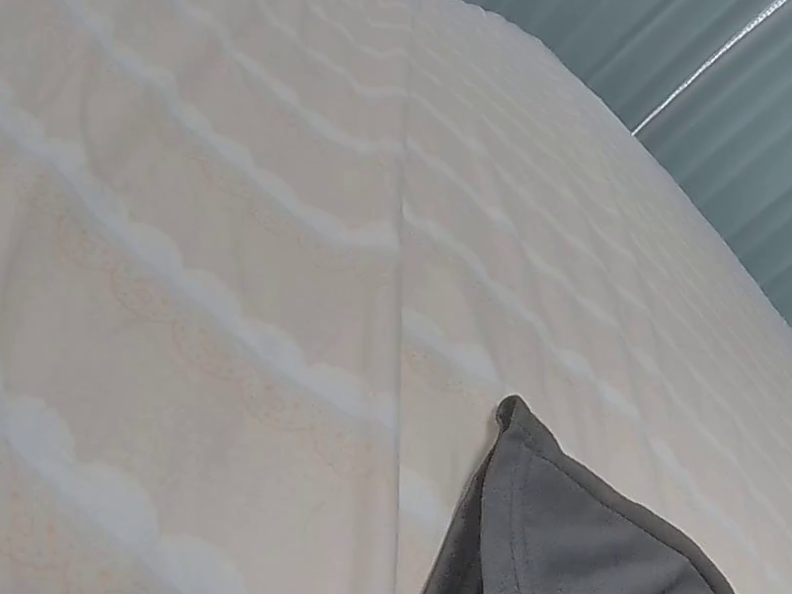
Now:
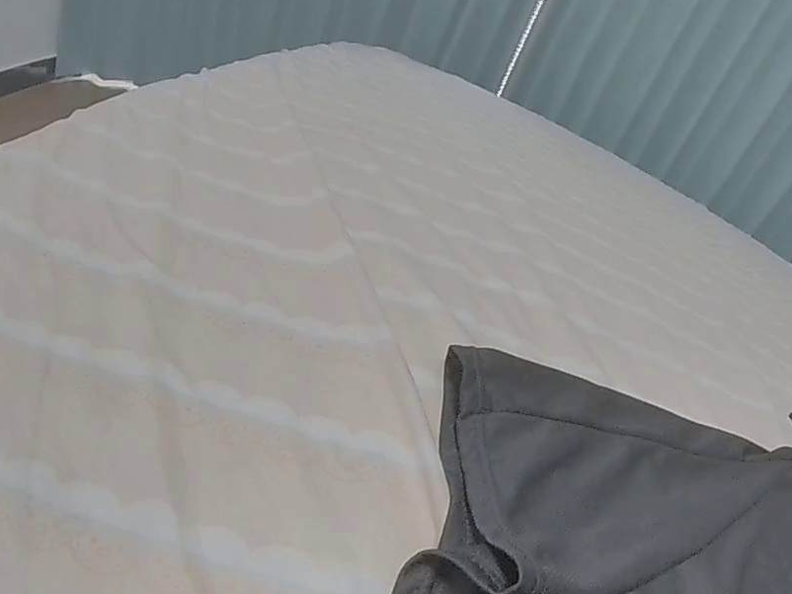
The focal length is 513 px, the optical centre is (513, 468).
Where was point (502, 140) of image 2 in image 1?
[628, 181]
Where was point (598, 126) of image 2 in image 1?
[719, 207]
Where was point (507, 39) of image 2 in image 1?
[664, 83]
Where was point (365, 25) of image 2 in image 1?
[530, 12]
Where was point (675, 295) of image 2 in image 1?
[761, 437]
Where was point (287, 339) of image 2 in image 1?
[220, 359]
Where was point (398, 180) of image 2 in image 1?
[501, 174]
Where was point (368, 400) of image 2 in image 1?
[306, 530]
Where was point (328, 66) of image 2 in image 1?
[475, 27]
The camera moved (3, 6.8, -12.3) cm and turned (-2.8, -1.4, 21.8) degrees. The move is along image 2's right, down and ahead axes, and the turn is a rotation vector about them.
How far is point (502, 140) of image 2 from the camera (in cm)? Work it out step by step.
In image 1: (628, 181)
Lens distortion: too large to triangulate
Depth ≈ 78.6 cm
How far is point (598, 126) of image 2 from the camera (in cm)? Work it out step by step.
In image 1: (719, 207)
Lens distortion: too large to triangulate
Depth ≈ 141.2 cm
